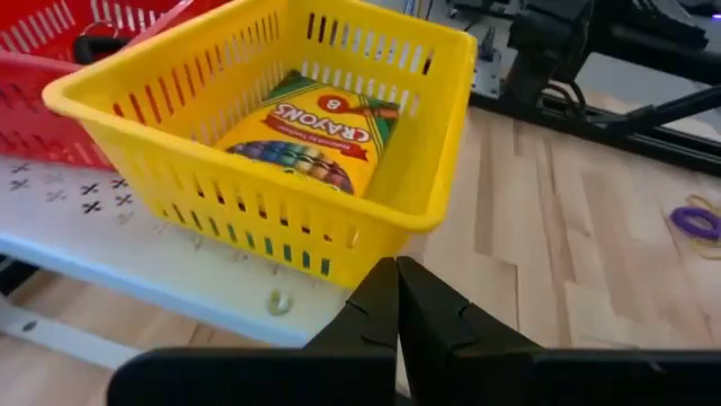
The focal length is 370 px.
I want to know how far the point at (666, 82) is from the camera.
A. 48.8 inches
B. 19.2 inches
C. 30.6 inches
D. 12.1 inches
C.
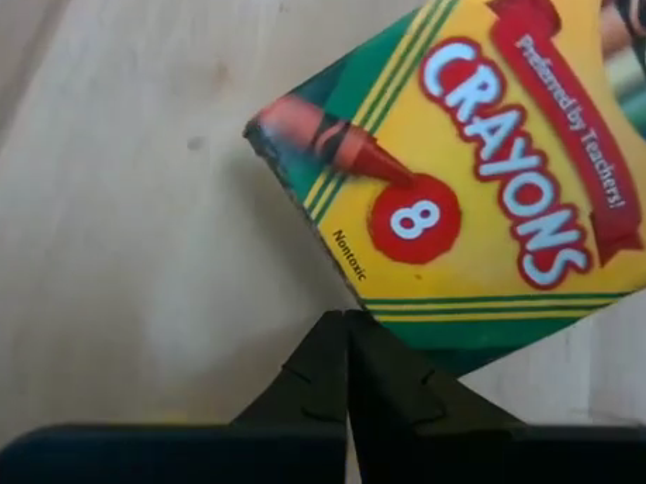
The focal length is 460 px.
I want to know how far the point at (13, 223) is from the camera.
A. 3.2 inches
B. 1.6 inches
A.
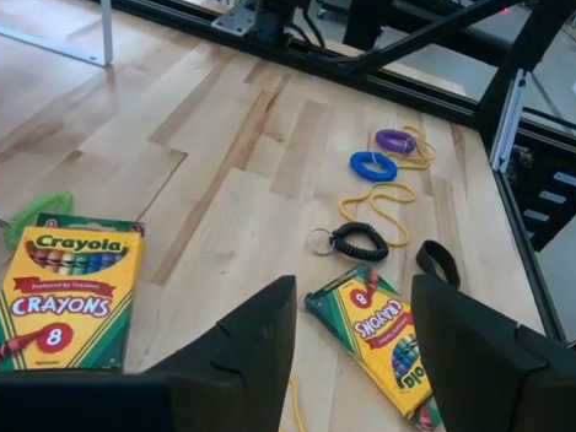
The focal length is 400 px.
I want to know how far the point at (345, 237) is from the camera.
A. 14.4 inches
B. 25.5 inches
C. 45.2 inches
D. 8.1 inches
A.
